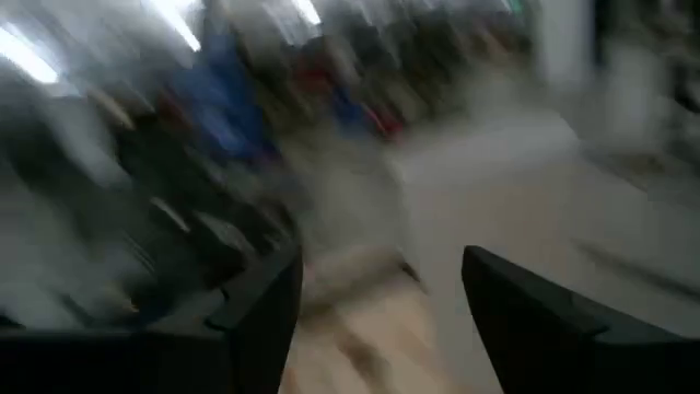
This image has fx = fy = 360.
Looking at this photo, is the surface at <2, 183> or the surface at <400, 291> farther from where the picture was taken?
The surface at <2, 183>
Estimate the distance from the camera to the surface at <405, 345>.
633 mm
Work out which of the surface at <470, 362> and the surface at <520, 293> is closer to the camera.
The surface at <520, 293>
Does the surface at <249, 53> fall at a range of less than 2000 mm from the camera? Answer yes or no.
Yes
